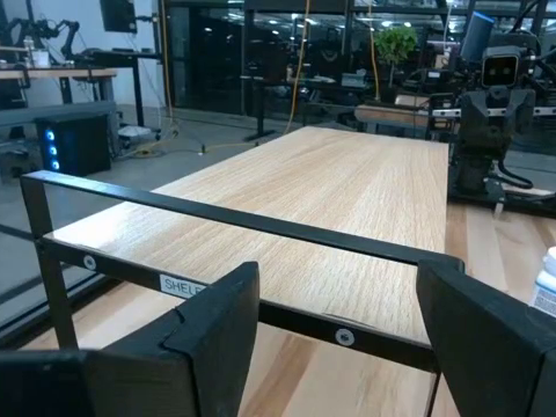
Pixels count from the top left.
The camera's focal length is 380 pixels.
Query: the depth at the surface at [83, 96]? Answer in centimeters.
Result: 375.0
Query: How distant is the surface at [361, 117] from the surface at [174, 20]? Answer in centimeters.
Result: 335.5
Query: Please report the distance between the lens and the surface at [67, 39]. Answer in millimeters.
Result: 3265
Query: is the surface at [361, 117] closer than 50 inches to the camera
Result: Nope.
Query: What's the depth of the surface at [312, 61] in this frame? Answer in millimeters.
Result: 3803
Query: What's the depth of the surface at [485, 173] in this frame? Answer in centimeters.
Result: 67.1
